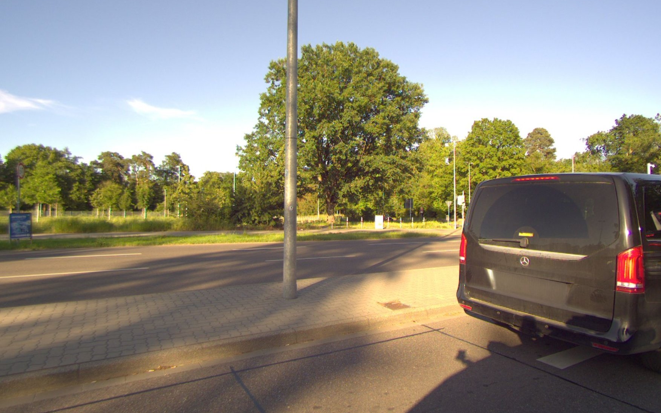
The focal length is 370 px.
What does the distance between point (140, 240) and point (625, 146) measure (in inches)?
3721

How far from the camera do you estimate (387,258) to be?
10534 millimetres

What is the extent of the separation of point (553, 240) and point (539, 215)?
26cm

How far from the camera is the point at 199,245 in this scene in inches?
540

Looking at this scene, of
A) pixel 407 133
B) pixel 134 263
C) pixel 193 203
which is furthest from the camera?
pixel 407 133

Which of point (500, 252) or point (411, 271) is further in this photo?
point (411, 271)

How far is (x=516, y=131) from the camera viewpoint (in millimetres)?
74598

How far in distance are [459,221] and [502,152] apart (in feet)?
259

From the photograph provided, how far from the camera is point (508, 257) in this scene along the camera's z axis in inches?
148

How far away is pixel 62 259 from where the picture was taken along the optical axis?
31.8 feet

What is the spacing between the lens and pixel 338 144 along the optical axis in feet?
120

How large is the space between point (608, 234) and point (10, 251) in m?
15.1

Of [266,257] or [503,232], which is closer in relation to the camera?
[503,232]

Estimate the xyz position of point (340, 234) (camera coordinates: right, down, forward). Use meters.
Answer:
(0.55, 1.47, 20.20)

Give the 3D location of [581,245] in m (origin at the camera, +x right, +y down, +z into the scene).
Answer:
(2.20, 0.33, 3.27)

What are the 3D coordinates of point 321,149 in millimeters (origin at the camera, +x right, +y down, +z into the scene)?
(-1327, -7699, 52443)

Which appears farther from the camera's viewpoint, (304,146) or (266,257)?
(304,146)

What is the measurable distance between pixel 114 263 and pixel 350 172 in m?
43.2

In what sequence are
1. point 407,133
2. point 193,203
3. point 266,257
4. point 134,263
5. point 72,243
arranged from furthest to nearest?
point 407,133, point 193,203, point 72,243, point 266,257, point 134,263

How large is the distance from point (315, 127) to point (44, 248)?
27.7 m

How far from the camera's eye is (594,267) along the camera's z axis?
315 centimetres

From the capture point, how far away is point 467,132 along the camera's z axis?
78553 millimetres

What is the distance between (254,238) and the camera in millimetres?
17384
